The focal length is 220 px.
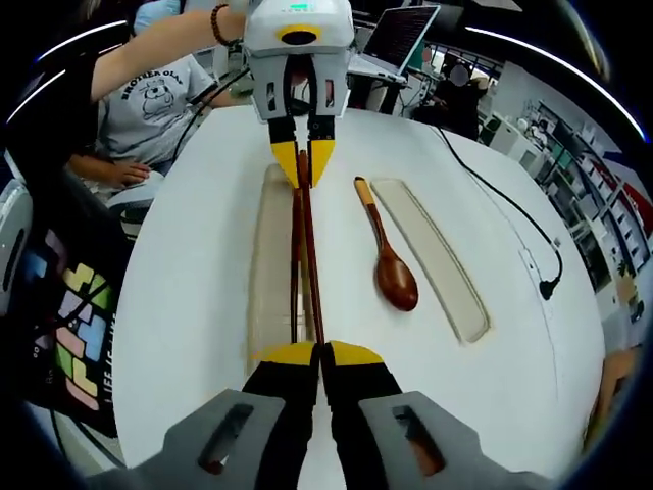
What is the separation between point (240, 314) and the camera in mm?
161

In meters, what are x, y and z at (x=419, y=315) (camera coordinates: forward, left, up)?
(0.181, -0.091, -0.068)

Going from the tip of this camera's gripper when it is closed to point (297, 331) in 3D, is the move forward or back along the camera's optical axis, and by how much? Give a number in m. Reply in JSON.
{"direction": "forward", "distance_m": 0.033}

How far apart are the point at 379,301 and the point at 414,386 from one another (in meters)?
0.09

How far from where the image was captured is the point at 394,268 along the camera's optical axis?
7.56 inches

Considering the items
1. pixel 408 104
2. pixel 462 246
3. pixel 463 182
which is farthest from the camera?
pixel 408 104

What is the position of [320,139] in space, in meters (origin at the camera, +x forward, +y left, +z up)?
(0.169, 0.002, 0.090)

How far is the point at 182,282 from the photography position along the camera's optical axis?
0.548 ft

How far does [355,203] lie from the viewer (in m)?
0.25

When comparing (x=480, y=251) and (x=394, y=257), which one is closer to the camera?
(x=394, y=257)

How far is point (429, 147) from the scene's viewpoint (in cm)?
40.5

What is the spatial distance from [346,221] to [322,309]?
10.5 cm

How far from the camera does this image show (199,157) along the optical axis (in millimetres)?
277

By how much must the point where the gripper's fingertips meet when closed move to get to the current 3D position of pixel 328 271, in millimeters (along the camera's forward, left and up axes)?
(70, 7, 31)

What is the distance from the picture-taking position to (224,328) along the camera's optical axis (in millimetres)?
153

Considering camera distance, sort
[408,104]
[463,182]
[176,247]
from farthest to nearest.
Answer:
1. [408,104]
2. [463,182]
3. [176,247]

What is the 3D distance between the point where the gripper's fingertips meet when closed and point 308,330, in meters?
0.04

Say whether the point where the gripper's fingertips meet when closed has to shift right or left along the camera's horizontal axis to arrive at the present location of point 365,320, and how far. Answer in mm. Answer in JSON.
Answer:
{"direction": "right", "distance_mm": 25}

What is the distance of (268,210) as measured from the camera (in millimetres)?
229

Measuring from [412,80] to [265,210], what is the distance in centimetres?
197.8

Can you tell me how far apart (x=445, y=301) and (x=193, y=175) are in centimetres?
35.2

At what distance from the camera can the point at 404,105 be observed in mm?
1533

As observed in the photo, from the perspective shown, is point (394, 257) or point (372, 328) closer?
point (372, 328)

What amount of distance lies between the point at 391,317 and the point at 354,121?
406mm

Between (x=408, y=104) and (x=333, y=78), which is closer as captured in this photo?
(x=333, y=78)

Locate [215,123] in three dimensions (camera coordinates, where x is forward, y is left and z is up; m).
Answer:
(0.353, 0.223, 0.250)

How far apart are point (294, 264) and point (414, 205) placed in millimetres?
183
